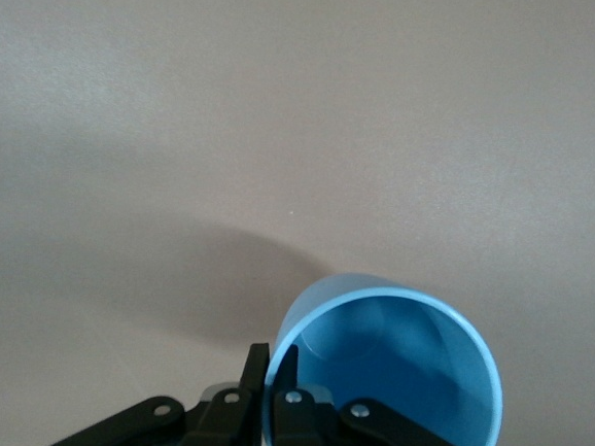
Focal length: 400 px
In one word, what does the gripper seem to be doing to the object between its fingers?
Grasping
distance camera the spot at x=243, y=145
Relative to the camera, the spot at x=243, y=145 sits at a depth of 9.7 in.
Estimate the distance from the camera to the blue cup at pixel x=397, y=373.
In this image, the depth of the blue cup at pixel x=397, y=373 is roughly 7.8 in.
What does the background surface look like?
Plain, smooth and greyish-beige
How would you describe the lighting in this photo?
Dim and soft, with shadows
